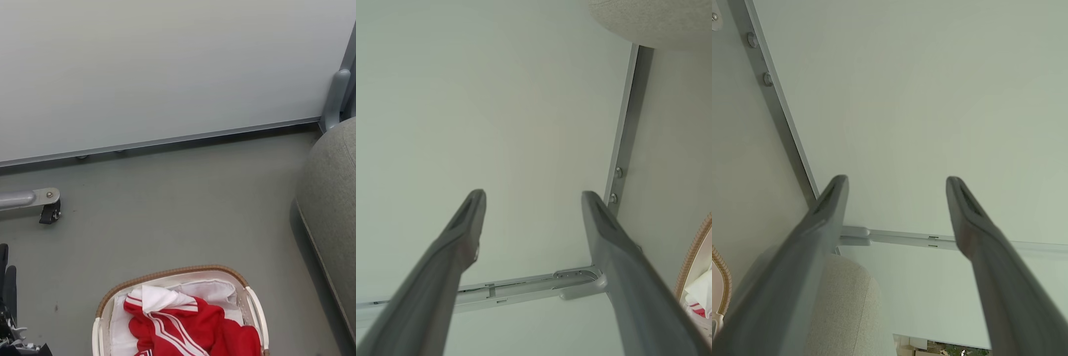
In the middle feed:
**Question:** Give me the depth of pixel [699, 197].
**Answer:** 21.8 inches from the camera.

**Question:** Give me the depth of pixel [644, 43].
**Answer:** 12.8 inches from the camera.

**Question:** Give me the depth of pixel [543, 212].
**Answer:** 32.0 inches from the camera.

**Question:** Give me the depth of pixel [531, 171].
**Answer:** 28.8 inches from the camera.

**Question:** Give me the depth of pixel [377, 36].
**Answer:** 19.5 inches from the camera.

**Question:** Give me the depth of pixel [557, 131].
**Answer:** 27.2 inches from the camera.

